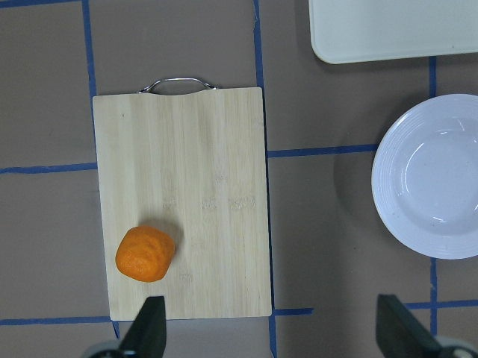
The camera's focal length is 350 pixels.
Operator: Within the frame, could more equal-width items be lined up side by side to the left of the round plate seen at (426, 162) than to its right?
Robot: Yes.
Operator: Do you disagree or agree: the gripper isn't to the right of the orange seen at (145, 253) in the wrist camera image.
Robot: Disagree.
